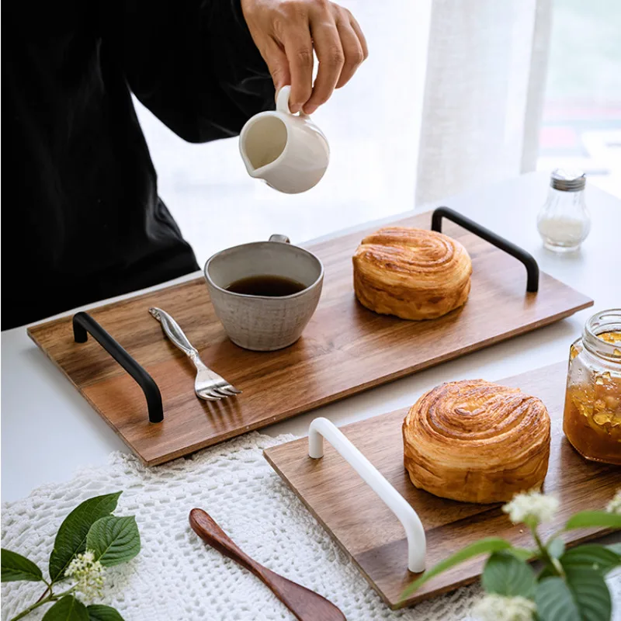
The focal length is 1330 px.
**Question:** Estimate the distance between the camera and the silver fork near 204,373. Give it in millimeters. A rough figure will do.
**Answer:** The camera sees the silver fork near 204,373 at a depth of 1027 mm.

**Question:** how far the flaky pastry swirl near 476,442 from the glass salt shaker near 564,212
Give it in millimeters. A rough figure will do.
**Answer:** The distance from the flaky pastry swirl near 476,442 to the glass salt shaker near 564,212 is 412 mm.

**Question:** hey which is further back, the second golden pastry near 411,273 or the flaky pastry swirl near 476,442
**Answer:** Of the second golden pastry near 411,273 and the flaky pastry swirl near 476,442, the more distant from the viewpoint is the second golden pastry.

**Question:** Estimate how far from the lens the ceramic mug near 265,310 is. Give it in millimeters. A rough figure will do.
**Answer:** The distance from the camera to the ceramic mug near 265,310 is 1037 mm.

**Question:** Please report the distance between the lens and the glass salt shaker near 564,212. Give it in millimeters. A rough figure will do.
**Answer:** Measured from the camera, the glass salt shaker near 564,212 is 1232 mm away.

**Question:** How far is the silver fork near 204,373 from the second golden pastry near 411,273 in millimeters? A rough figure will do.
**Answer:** Measured in 3D, the distance from the silver fork near 204,373 to the second golden pastry near 411,273 is 196 mm.

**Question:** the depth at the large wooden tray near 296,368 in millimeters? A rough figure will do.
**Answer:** The large wooden tray near 296,368 lies at roughly 1045 mm from the camera.

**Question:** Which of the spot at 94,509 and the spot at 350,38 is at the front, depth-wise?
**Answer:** The nearer to the camera, of the spot at 94,509 and the spot at 350,38, is the spot at 94,509.

